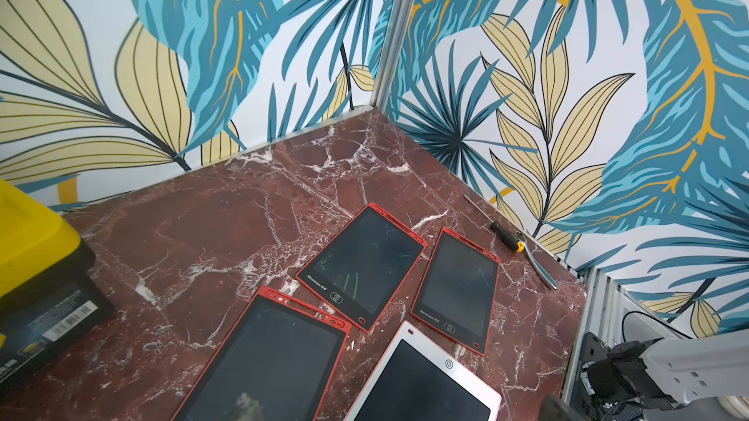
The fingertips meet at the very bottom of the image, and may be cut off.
Prompt: Looking at this frame, how far are the fingertips from the red-framed tablet at x=260, y=367?
Response: The red-framed tablet at x=260, y=367 is 32.7 centimeters away.

